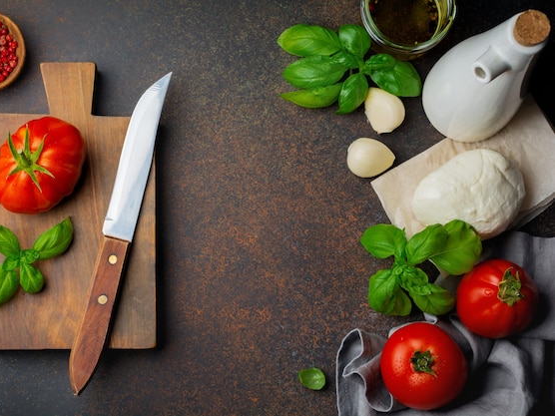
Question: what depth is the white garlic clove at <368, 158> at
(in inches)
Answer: About 27.3 in from the camera.

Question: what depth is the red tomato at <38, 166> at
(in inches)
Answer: About 25.1 in from the camera.

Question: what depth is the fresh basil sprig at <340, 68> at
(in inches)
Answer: About 27.1 in from the camera.

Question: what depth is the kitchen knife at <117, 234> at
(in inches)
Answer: About 26.5 in from the camera.

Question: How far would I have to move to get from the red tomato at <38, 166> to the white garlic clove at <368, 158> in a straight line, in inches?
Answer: approx 9.1 in

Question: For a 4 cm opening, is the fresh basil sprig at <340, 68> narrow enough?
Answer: nope

